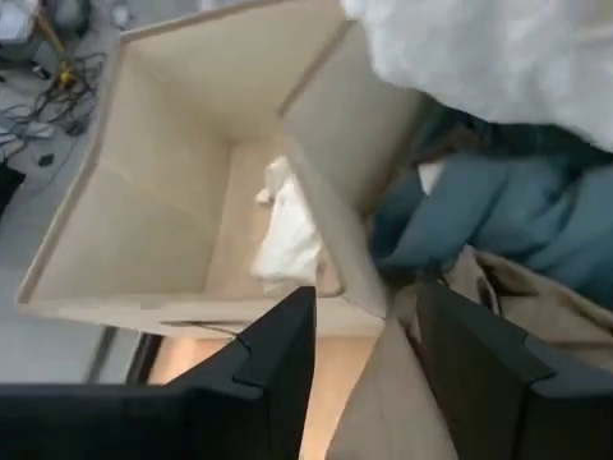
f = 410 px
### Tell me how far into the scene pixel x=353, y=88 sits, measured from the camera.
The camera is 31.1 centimeters from pixel x=353, y=88.

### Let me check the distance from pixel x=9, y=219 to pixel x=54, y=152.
Estimated: 39.1 centimeters.

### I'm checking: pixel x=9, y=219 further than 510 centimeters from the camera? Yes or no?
No

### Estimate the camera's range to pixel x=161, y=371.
Estimated at 46.3 centimeters.

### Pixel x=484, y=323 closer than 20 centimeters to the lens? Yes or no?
Yes

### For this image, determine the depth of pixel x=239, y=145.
Its depth is about 56.8 centimeters.

